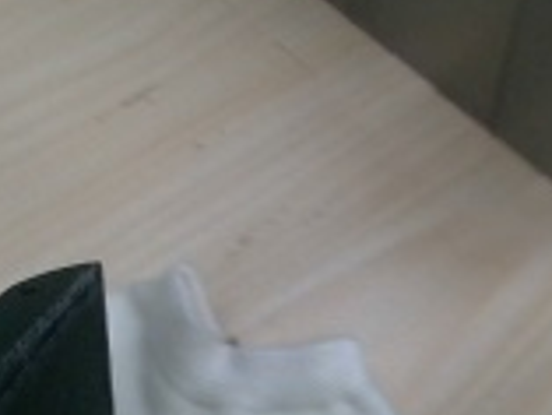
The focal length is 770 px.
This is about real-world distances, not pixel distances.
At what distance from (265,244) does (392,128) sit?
0.051 metres

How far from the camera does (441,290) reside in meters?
0.185

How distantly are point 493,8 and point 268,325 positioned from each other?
0.299 ft

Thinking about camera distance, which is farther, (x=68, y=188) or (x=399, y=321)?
(x=68, y=188)

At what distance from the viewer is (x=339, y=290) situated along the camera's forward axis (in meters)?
0.187

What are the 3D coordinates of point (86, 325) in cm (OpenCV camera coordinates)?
(-2.2, 1.4, 9.1)

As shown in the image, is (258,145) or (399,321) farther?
(258,145)

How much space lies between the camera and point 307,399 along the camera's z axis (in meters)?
0.159

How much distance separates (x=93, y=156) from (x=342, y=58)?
0.078 meters

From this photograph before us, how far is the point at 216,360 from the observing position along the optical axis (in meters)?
0.167

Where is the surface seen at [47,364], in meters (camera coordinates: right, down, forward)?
(-0.023, 0.016, 0.079)

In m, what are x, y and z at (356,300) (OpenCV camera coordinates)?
(0.020, 0.023, 0.185)

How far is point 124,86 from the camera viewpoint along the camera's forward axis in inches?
8.98

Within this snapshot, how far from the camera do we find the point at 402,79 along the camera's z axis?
0.224 m

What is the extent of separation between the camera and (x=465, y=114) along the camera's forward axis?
0.708 ft

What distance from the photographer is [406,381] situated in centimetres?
17.3

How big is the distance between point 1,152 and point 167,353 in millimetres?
82

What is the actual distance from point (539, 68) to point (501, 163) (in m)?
0.035

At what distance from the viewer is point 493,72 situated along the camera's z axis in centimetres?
19.3
